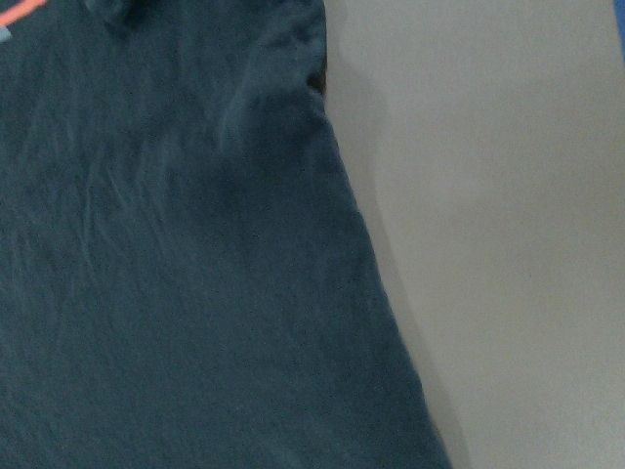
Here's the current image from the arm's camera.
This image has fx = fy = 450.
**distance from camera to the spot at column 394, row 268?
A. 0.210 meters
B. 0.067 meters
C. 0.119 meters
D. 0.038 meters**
A

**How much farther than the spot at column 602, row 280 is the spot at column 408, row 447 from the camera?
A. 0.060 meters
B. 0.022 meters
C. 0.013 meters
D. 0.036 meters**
D

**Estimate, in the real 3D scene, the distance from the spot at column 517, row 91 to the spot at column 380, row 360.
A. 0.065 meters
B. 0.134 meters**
B

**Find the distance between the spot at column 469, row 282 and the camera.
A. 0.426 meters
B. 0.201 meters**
B

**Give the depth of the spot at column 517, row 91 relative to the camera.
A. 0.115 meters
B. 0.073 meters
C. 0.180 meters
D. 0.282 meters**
C

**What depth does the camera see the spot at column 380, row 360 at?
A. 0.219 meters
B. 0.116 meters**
A

